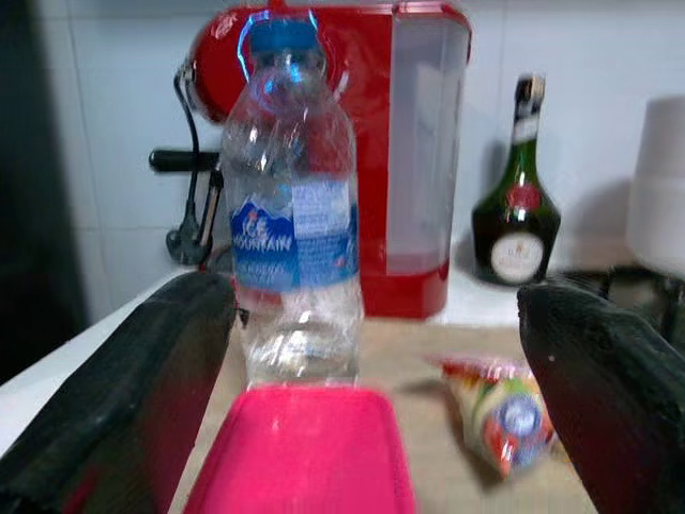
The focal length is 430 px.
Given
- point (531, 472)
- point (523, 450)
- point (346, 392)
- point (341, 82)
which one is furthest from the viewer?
point (341, 82)

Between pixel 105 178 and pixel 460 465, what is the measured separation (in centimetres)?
58.9

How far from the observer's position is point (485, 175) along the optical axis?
575mm

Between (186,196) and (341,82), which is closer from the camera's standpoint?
(341,82)

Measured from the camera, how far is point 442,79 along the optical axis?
362 millimetres

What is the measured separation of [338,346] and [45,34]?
61.5 centimetres

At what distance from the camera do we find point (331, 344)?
8.24 inches

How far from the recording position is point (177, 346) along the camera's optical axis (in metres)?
0.07

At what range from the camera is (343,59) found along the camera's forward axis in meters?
0.34

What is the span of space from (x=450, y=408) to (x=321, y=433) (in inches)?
5.78

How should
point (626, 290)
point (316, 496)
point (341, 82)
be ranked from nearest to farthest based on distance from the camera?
point (316, 496) < point (341, 82) < point (626, 290)

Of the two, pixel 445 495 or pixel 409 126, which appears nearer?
pixel 445 495

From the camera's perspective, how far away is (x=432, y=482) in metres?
0.22

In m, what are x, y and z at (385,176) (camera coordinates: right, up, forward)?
(0.037, 0.065, 0.373)

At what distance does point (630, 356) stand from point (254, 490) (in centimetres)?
10.8

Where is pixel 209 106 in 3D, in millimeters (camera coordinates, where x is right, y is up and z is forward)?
(-120, 130, 388)

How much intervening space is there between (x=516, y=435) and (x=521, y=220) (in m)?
0.33

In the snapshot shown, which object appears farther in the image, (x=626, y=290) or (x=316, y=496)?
(x=626, y=290)

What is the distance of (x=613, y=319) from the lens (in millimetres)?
71

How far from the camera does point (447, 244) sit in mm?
434

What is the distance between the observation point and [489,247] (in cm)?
50.0

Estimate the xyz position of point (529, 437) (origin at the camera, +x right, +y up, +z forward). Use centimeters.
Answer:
(8.6, -8.6, 20.0)

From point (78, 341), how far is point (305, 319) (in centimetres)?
27.3
